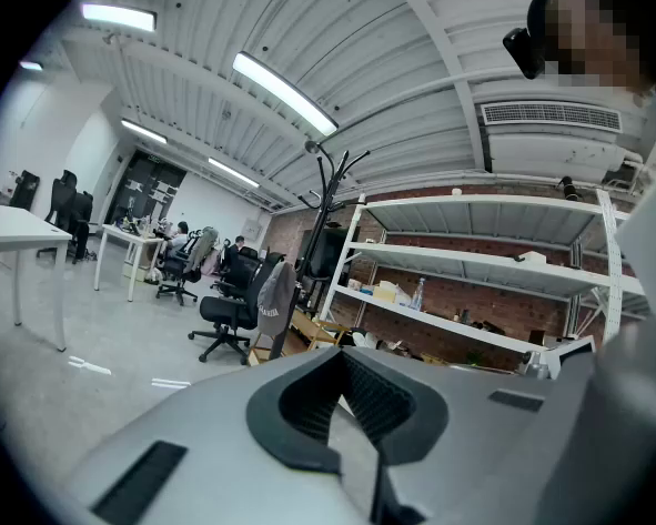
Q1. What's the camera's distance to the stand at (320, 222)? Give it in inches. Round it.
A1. around 30 in

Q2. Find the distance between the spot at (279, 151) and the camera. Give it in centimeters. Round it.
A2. around 259 cm

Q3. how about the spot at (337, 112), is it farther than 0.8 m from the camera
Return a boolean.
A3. true

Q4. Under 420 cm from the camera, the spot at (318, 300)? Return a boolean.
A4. true

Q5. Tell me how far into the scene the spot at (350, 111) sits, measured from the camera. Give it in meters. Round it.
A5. around 1.47 m

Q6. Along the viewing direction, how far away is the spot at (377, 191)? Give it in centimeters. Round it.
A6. around 229 cm

